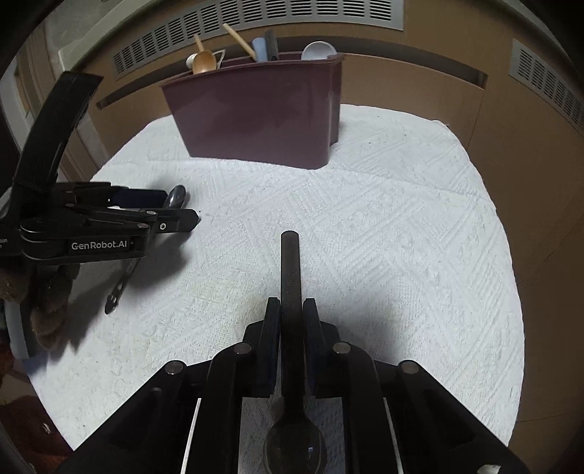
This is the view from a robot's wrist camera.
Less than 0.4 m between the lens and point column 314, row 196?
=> yes
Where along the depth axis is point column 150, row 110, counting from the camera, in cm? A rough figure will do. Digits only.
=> 37
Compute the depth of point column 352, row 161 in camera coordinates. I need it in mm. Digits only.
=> 207
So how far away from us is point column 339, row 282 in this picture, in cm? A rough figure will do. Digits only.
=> 14
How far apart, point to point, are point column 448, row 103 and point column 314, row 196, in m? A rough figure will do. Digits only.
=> 0.30
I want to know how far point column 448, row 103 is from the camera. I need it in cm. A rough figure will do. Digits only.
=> 24
